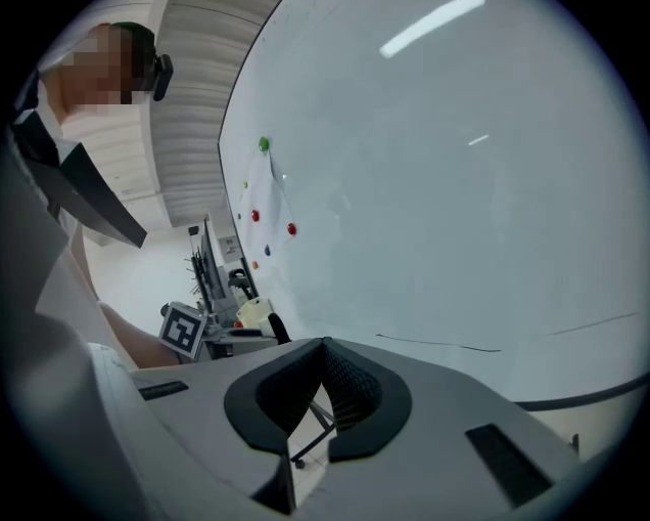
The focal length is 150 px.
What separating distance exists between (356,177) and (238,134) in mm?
499

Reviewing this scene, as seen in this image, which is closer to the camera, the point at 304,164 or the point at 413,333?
the point at 413,333

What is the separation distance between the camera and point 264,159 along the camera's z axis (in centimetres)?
30.1

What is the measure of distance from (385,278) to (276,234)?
265 millimetres

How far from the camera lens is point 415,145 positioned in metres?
0.11

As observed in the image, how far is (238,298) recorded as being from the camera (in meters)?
3.15

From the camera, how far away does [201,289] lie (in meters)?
1.57

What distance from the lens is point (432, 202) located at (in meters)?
0.12

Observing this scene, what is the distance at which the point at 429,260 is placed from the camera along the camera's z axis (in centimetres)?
13.8

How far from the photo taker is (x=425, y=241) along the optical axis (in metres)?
0.14

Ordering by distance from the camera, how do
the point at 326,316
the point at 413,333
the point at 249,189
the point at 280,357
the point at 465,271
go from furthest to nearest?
the point at 249,189 → the point at 326,316 → the point at 413,333 → the point at 465,271 → the point at 280,357

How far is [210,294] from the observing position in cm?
161.8

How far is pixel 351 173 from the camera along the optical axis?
17.3cm

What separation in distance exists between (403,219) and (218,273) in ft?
5.12

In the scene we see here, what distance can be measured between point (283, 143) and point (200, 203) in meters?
3.93

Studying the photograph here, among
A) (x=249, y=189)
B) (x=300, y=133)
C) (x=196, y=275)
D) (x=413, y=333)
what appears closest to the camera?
(x=413, y=333)

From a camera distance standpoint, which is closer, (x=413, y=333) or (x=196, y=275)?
(x=413, y=333)

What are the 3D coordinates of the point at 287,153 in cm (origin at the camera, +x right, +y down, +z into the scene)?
(-6.8, -19.6, 24.4)

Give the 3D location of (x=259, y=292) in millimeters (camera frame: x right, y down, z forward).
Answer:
(-273, 132, 604)

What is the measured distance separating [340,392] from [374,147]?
22.0 cm

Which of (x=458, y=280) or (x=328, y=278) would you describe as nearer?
(x=458, y=280)

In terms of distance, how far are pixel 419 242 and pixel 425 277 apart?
0.04 meters

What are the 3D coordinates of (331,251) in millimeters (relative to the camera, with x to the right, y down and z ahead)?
(10, -14, 235)
